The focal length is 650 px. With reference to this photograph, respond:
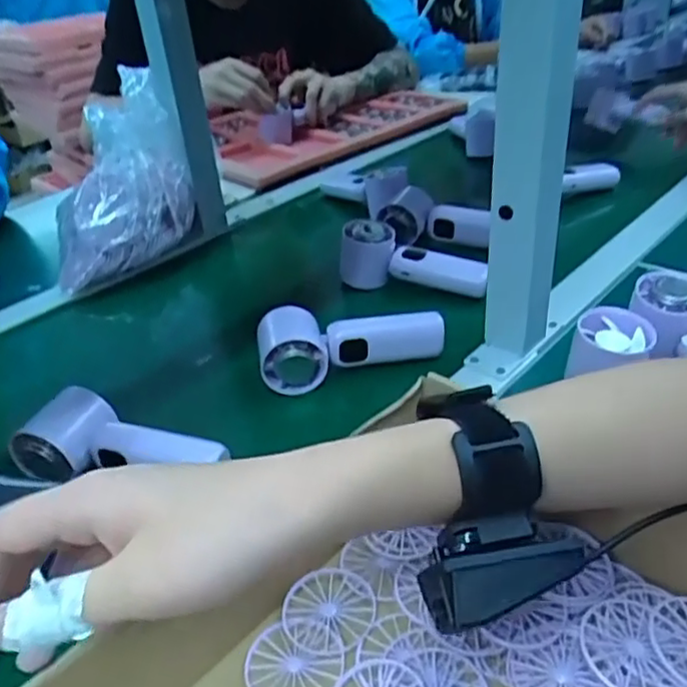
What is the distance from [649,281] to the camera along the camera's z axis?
513mm

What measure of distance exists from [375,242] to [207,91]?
19.89 inches

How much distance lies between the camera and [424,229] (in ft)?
2.383

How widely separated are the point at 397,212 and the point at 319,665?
1.638ft

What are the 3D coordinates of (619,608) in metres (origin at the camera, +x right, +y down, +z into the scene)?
(0.141, 0.135, 0.332)

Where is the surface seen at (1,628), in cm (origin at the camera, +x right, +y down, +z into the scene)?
(-11.6, 9.7, 22.1)

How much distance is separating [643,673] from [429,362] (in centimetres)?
29.0

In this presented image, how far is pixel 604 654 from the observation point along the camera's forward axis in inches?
12.35

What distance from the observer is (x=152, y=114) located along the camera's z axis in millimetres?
695

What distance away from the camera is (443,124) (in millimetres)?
1052

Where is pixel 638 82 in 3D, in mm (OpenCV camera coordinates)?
(587, -520, 1293)

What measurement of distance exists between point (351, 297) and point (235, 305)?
0.224 m

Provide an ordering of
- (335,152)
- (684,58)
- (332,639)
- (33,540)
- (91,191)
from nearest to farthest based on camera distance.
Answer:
(33,540), (332,639), (91,191), (335,152), (684,58)

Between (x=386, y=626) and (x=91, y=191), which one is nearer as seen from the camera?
(x=386, y=626)

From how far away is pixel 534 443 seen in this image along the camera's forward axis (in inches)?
10.71

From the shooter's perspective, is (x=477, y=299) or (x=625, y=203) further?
(x=625, y=203)

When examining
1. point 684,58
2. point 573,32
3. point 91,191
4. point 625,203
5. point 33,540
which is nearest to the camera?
point 33,540

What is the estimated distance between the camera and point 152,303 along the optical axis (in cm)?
76.6

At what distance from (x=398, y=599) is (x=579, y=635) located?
95mm

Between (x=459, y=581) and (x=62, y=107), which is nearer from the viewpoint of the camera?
(x=459, y=581)

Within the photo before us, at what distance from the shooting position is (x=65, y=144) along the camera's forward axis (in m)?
1.526

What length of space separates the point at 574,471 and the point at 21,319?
0.604 meters

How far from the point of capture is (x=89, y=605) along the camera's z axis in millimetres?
218
